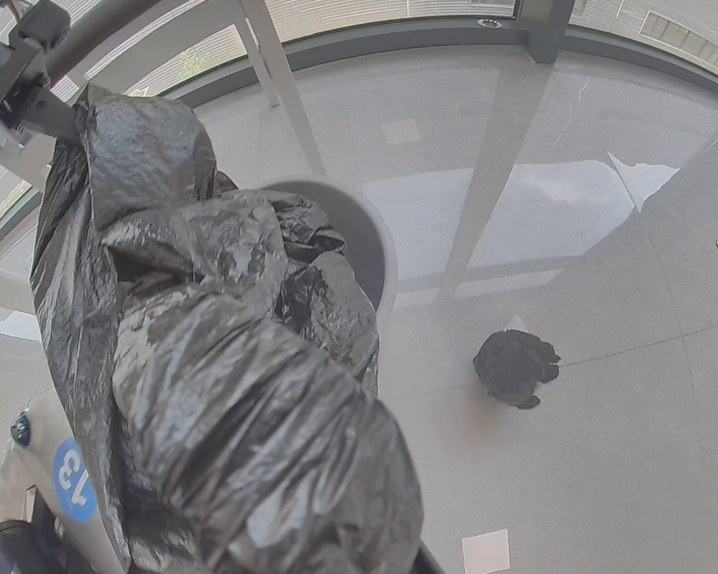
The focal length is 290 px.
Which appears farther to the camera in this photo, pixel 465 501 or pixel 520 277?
pixel 520 277

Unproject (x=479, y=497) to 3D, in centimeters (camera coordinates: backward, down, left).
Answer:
(-35.8, 31.6, -19.0)

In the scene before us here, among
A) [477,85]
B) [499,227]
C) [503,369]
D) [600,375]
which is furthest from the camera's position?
[477,85]

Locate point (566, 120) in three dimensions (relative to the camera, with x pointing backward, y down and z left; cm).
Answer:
(-59.2, -42.6, -49.3)

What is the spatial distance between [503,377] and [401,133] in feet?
1.78

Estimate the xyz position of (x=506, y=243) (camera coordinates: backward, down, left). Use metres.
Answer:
(-0.496, -0.085, -0.261)

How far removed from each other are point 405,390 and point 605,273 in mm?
431

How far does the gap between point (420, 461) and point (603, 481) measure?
32.4 cm

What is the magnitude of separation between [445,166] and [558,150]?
27.3cm

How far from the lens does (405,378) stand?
0.44 meters

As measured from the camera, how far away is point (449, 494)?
14.46 inches

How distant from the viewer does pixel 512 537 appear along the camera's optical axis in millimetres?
322

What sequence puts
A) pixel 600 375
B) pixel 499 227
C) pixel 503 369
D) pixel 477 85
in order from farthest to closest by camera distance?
pixel 477 85
pixel 499 227
pixel 600 375
pixel 503 369

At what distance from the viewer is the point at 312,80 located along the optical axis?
0.74 metres

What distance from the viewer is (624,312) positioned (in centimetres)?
41.9

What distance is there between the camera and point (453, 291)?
479 millimetres

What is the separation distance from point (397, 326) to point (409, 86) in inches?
24.03

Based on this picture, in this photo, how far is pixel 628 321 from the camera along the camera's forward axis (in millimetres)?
412

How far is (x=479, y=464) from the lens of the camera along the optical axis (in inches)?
14.89

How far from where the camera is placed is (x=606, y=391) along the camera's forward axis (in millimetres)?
379

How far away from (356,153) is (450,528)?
0.72 m

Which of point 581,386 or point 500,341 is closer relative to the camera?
point 500,341

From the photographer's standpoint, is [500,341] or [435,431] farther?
[435,431]
